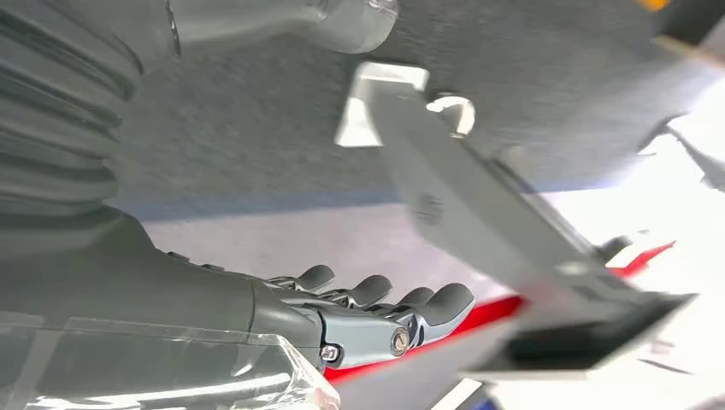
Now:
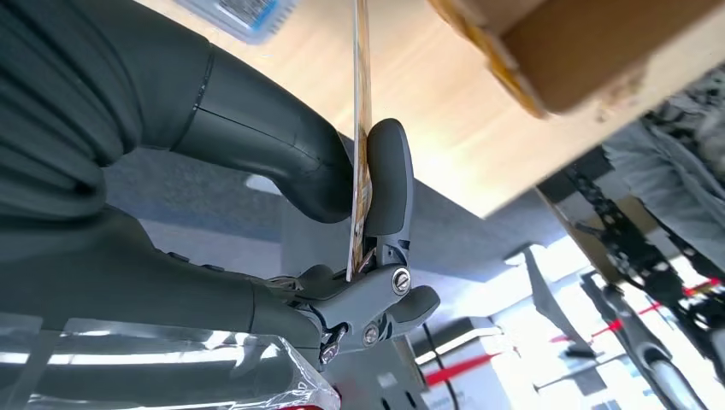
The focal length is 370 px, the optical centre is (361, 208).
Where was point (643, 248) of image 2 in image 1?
out of view
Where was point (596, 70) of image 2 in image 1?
out of view
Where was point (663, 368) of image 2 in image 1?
out of view
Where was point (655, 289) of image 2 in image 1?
out of view
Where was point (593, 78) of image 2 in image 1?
out of view
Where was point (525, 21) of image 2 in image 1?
out of view
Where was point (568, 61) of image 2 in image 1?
out of view
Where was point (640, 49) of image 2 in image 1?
out of view
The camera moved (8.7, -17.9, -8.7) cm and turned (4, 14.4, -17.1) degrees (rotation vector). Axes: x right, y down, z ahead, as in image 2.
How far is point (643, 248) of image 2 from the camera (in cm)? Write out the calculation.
Match in image 1: out of view, so can't triangulate
Depth ≈ 155.1 cm
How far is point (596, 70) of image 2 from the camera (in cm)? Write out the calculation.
Match in image 1: out of view, so can't triangulate
Depth ≈ 16.8 cm
